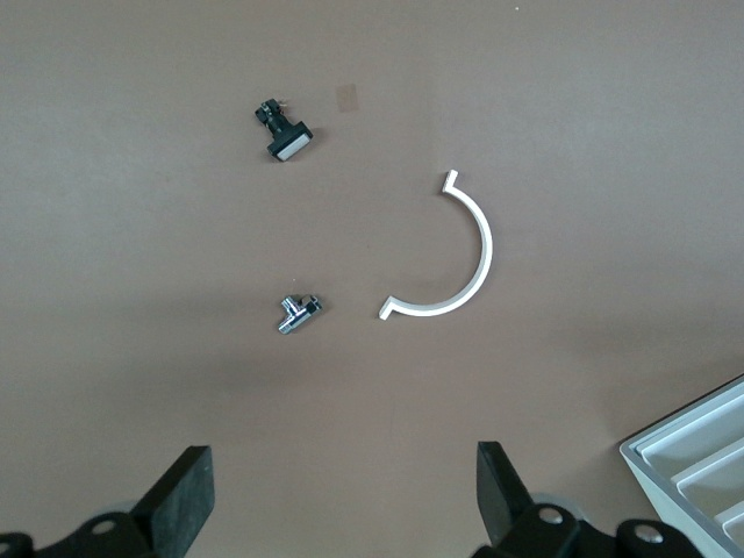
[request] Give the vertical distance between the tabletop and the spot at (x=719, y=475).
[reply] Its height is 9.7 centimetres.
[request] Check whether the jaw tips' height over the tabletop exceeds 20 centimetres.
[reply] Yes.
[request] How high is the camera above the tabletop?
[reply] The camera is at 54.8 centimetres.
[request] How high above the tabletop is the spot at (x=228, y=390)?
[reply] Its height is 0.0 centimetres.
